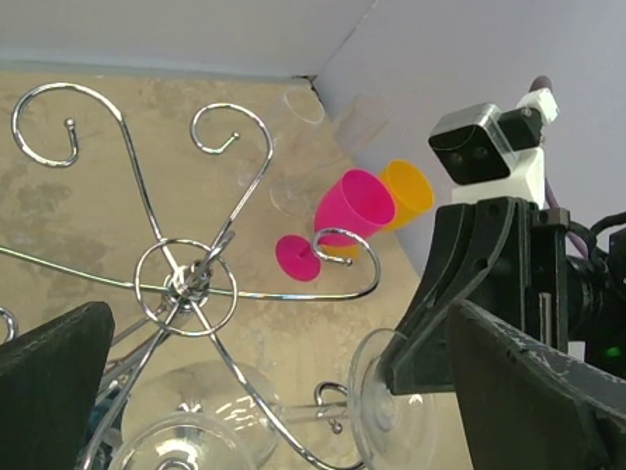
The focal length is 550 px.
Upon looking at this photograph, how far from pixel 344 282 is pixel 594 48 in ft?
1.540

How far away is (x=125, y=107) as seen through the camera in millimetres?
752

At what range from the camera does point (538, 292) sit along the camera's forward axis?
296mm

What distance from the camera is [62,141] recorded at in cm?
66.7

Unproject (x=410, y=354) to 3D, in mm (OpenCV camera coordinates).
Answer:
(45, 55, 254)

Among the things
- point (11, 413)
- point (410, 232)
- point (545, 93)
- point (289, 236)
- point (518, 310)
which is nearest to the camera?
point (11, 413)

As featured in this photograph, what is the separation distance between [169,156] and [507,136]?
0.540 m

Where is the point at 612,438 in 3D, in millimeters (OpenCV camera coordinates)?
(38, 26, 70)

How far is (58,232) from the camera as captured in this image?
0.606 m

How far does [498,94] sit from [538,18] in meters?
0.117

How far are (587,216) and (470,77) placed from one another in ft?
0.903

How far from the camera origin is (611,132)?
723 millimetres

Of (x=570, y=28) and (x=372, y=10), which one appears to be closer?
(x=570, y=28)

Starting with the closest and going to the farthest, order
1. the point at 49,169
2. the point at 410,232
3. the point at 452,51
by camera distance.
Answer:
the point at 49,169 → the point at 452,51 → the point at 410,232

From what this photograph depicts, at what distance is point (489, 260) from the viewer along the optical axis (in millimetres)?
279

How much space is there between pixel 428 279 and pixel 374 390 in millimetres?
79

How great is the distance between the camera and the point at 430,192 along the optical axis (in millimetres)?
764

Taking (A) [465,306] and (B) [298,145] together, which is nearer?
(A) [465,306]

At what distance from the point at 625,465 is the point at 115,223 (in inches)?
25.48

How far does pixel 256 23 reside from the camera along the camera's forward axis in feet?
2.830

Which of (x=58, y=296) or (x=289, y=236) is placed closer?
(x=58, y=296)

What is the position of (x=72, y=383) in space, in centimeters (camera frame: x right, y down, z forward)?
(-5.4, 3.3, 12.1)

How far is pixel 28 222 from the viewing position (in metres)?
0.591
